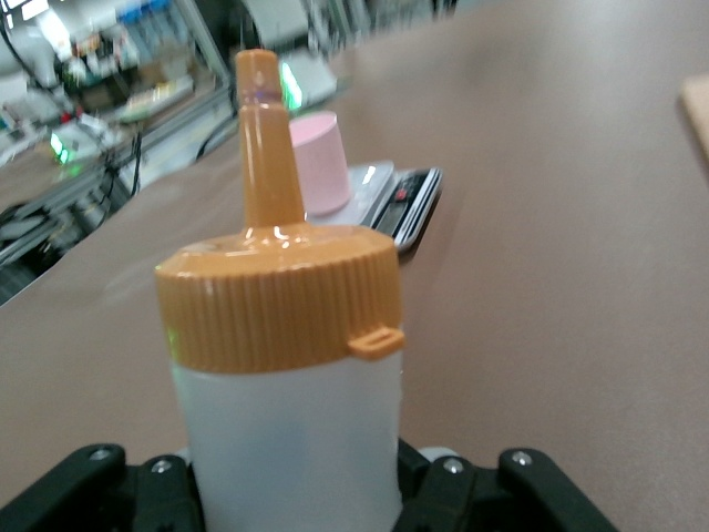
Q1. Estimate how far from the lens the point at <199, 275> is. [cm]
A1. 8.9

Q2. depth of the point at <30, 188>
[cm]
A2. 138.8

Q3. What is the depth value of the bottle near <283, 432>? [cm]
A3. 9.2

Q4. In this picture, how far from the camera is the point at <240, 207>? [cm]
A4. 63.8

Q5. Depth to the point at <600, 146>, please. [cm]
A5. 45.1

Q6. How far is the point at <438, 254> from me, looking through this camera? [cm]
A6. 39.7

